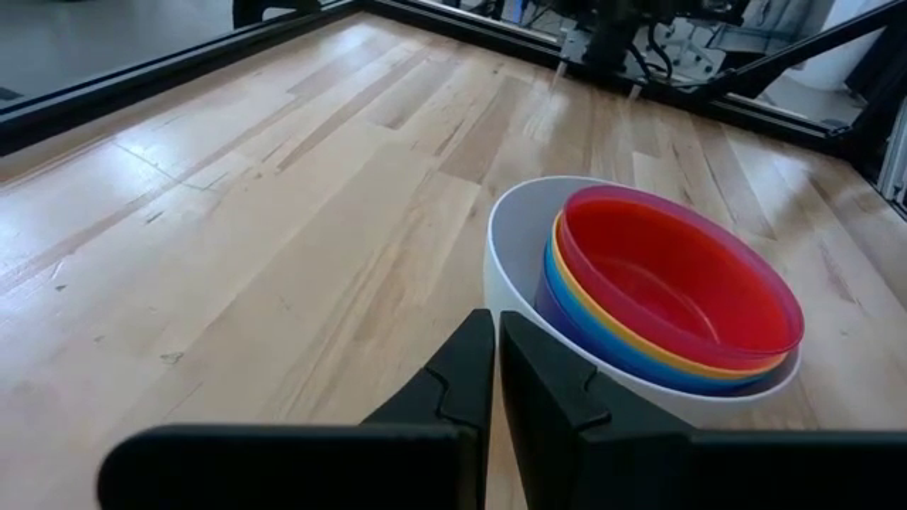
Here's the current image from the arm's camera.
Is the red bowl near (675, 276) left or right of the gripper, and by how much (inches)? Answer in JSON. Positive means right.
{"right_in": 4.6}

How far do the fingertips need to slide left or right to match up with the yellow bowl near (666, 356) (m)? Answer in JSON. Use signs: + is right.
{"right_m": 0.072}

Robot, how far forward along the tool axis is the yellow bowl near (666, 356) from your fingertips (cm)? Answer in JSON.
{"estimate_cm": 6.0}

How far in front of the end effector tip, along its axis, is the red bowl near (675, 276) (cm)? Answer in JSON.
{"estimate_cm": 15.4}

